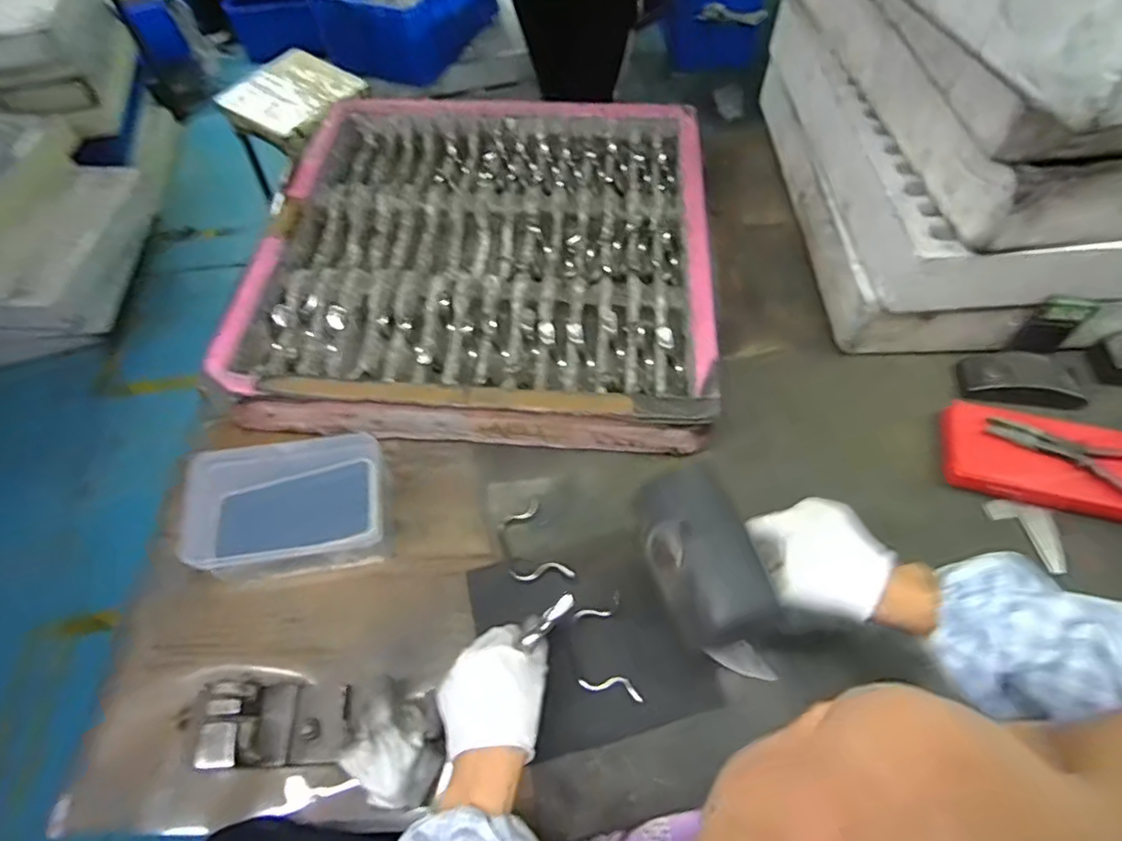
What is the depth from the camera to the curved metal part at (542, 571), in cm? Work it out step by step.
Edges: (510, 575), (574, 570)
Actual size across the line of sight ≈ 6.2 cm
Apparent size = √((574 - 510)² + (575 - 570)²) = 64 px
Focal length ≈ 600 px
Depth = focal length · actual size / apparent size = 600 · 6.2 / 64 = 58.1 cm
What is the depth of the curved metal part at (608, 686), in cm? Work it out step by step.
Edges: (577, 682), (642, 697)
Actual size across the line of sight ≈ 5.8 cm
Apparent size = √((642 - 577)² + (697 - 682)²) = 67 px
Depth = focal length · actual size / apparent size = 600 · 5.8 / 67 = 51.9 cm
